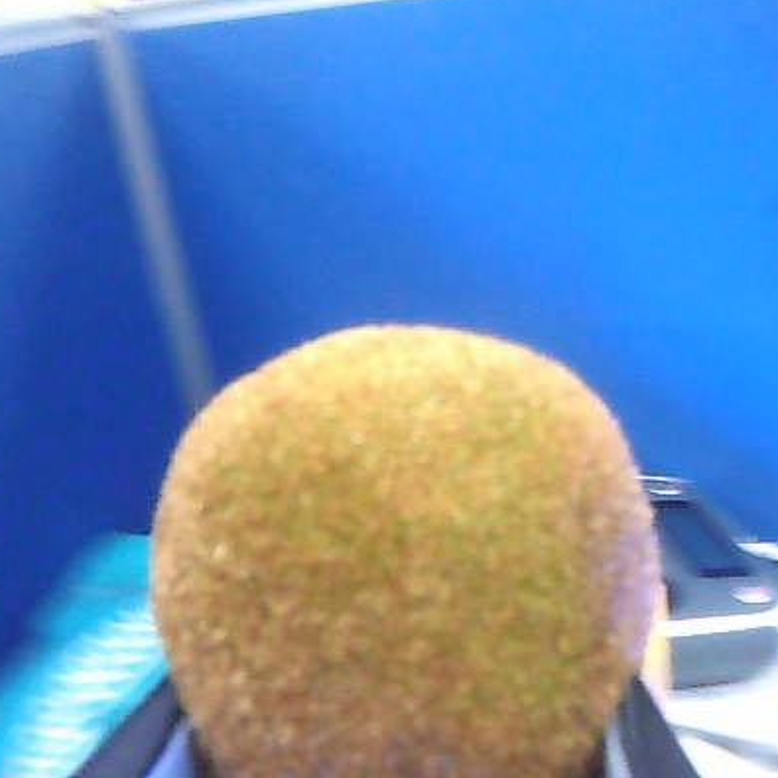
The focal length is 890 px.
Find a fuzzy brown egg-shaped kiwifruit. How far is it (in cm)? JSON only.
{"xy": [404, 554], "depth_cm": 7.5}
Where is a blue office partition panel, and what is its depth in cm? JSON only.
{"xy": [558, 205], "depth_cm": 61.3}
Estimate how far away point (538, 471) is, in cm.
8.0
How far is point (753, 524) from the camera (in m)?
0.66
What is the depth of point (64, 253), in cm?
63.5
